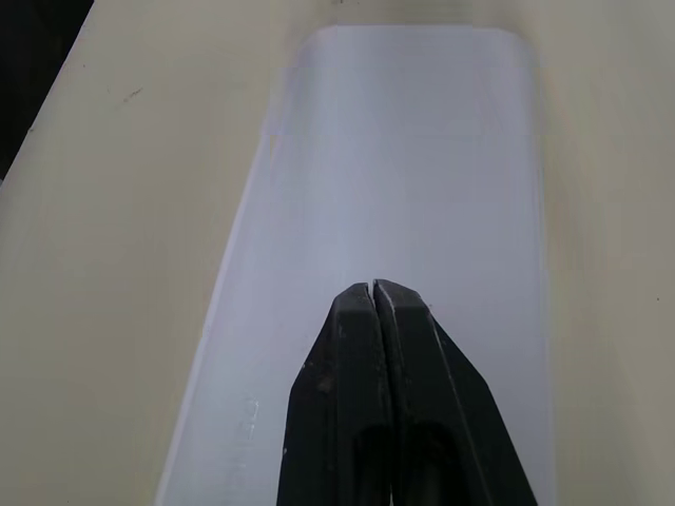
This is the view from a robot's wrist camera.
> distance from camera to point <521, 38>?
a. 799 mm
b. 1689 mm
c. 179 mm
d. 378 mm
c
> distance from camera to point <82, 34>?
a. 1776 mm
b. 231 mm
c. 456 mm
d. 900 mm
b
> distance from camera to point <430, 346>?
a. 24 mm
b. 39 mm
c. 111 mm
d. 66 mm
d
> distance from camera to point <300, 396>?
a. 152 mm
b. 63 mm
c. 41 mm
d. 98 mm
b
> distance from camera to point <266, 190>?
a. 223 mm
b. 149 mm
b
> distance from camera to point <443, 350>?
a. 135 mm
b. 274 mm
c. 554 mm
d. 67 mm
d
